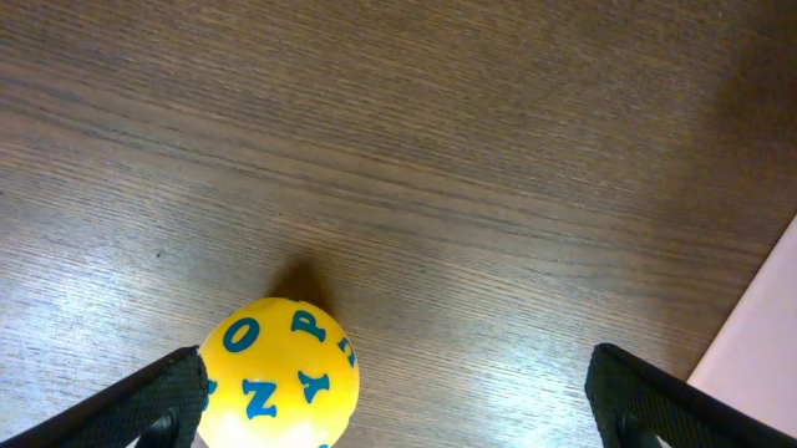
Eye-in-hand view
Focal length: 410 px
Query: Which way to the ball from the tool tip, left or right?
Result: left
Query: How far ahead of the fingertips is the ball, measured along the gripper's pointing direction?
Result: Close to 37 mm.
